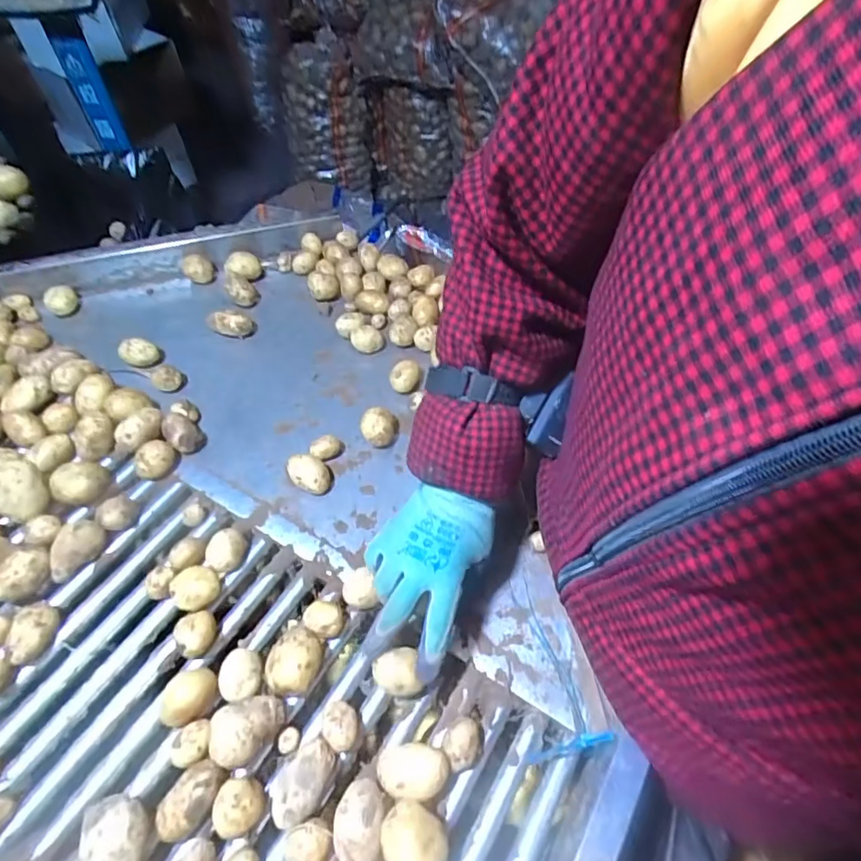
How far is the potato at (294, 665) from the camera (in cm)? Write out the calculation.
Opposite edges: (294, 626), (294, 696)
Real size ≈ 6.0 cm
Size in the image = 696 - 626 = 70 px
Focal length ≈ 550 px
Distance from the camera = focal length * real size / size in the image = 550 * 6.0 / 70 = 47.1 cm
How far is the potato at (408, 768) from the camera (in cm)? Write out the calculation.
Opposite edges: (376, 772), (450, 772)
Real size ≈ 5.7 cm
Size in the image = 450 - 376 = 74 px
Distance from the camera = focal length * real size / size in the image = 550 * 5.7 / 74 = 42.4 cm
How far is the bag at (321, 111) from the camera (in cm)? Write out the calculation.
Opposite edges: (325, 28), (343, 188)
Real size ≈ 47.1 cm
Size in the image = sqrt((343 - 325)^2 + (188 - 28)^2) = 161 px
Distance from the camera = focal length * real size / size in the image = 550 * 47.1 / 161 = 160.9 cm
